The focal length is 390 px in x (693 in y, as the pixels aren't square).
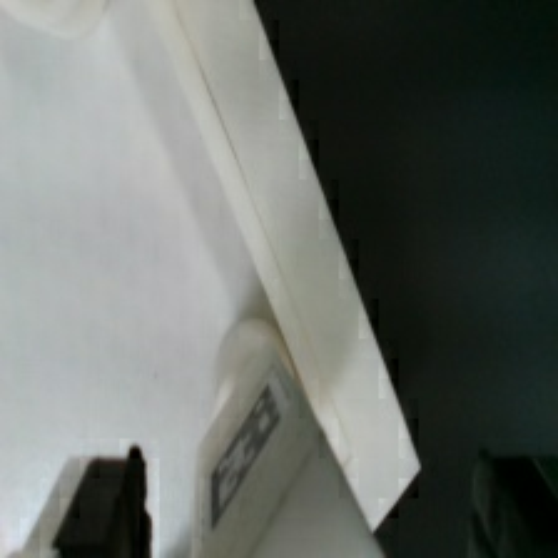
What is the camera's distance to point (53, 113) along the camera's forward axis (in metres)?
0.142

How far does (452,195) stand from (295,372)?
81 millimetres

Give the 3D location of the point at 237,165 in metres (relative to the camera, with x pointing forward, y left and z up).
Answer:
(0.128, 0.015, 0.020)

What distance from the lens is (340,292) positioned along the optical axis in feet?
0.451

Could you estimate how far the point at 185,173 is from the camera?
151 mm

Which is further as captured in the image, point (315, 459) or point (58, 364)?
point (58, 364)

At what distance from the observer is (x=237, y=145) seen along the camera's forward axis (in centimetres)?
12.8

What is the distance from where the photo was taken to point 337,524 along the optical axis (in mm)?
72

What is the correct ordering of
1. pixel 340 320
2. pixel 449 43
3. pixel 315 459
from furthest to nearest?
pixel 449 43, pixel 340 320, pixel 315 459

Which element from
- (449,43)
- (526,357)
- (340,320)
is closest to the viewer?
(340,320)

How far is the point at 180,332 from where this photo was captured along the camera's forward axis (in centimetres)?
15.9

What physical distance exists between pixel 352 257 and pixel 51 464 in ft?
0.430

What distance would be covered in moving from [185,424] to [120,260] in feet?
0.149

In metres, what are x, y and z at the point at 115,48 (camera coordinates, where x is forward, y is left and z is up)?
(0.142, 0.060, 0.046)

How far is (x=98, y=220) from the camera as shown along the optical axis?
0.149 metres

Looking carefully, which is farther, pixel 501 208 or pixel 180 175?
pixel 501 208

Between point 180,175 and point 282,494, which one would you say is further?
point 180,175

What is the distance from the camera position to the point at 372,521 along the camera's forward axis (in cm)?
15.2

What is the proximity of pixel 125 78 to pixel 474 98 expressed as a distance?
0.454ft

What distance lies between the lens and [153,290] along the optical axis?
0.155 metres

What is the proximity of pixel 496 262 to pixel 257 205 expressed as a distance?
4.41 inches

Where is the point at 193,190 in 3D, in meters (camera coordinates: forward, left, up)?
(0.152, 0.035, 0.018)

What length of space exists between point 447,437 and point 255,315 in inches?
3.73
